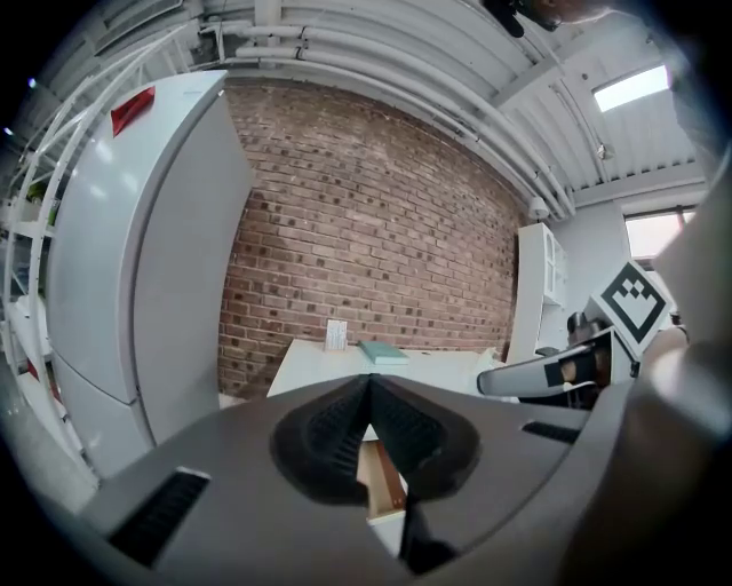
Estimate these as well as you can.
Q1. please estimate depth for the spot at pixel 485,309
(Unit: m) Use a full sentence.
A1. From the lens, the spot at pixel 485,309 is about 1.211 meters away.

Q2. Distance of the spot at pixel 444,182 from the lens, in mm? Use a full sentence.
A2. Looking through the camera, the spot at pixel 444,182 is about 1072 millimeters away.

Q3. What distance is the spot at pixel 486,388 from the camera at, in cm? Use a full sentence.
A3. The camera is separated from the spot at pixel 486,388 by 12.6 centimeters.

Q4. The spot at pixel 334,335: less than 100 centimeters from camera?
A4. yes

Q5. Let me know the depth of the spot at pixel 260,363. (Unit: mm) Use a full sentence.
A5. The estimated depth of the spot at pixel 260,363 from the camera is 747 millimeters.

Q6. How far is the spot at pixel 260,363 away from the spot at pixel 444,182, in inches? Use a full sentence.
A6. Measured in 3D, the distance from the spot at pixel 260,363 to the spot at pixel 444,182 is 64.1 inches.

